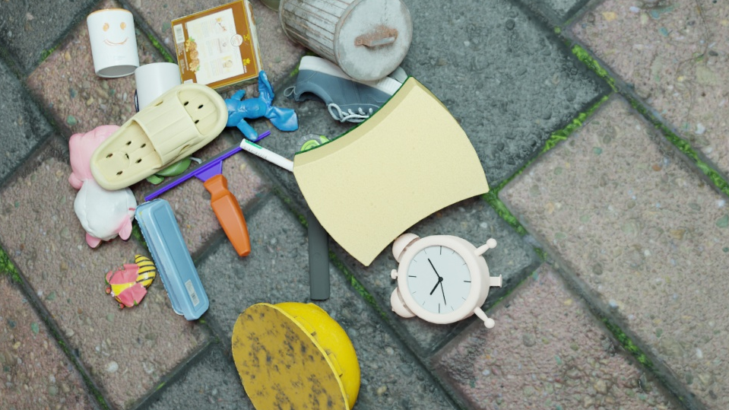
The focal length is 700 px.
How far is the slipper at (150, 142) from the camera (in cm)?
114.8
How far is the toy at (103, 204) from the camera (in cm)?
124.6
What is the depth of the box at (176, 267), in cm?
118.4
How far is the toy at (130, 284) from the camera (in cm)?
124.0
